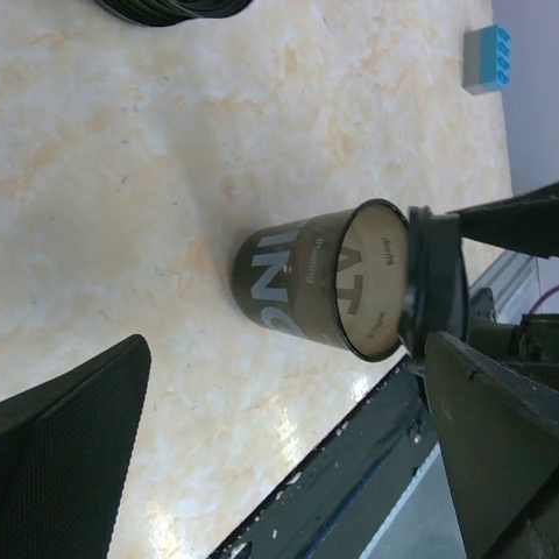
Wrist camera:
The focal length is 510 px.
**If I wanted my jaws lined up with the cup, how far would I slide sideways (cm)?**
It's 1.7 centimetres right.

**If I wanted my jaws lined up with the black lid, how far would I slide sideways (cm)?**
It's 6.4 centimetres right.

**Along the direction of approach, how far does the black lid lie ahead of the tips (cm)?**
Close to 4.9 centimetres.

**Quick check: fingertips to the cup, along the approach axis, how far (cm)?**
8.6 centimetres in the pointing direction.

